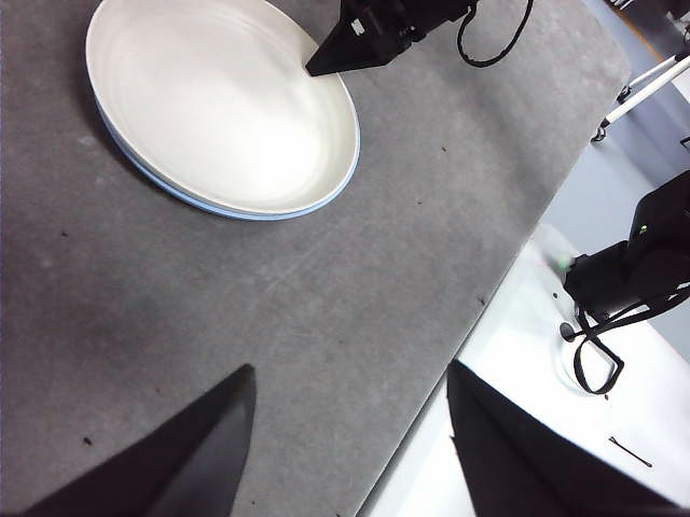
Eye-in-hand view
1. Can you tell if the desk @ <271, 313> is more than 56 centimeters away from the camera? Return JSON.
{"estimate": false}
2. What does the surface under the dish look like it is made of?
Grey stone or concrete-like material
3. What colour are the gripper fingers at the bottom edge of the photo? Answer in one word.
Black
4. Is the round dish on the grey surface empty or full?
It is empty.
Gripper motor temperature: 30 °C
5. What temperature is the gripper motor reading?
The gripper motor reads 30 °C.
